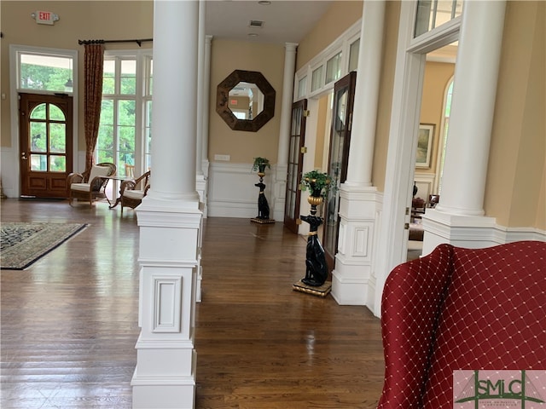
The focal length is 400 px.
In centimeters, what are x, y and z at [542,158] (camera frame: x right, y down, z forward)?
(127, -22, 187)

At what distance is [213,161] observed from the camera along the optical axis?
295 inches

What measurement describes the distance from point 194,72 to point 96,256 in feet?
10.9

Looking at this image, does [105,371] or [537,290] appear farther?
[105,371]

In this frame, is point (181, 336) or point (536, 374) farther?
point (181, 336)

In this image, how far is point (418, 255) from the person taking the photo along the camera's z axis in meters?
5.34

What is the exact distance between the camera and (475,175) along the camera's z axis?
78.9 inches

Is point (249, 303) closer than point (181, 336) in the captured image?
No

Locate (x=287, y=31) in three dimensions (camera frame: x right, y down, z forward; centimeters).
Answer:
(23, -280, 640)

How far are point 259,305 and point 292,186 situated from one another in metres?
3.86

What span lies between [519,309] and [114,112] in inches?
345

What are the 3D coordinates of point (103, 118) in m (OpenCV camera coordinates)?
(-3.69, -1.87, 8.63)

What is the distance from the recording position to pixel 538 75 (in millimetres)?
1822

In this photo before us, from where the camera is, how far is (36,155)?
8625mm

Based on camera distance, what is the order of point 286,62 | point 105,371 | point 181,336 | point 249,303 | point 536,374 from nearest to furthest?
point 536,374
point 181,336
point 105,371
point 249,303
point 286,62

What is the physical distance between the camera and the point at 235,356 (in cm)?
246

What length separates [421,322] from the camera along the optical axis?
1345 mm

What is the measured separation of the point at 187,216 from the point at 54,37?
8524 mm

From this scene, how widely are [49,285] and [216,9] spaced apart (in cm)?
421

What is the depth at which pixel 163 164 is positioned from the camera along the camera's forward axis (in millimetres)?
1835

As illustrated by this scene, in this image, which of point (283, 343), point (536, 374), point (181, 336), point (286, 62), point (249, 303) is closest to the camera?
point (536, 374)

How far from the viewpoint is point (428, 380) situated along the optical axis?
4.49ft

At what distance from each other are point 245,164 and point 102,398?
19.2ft
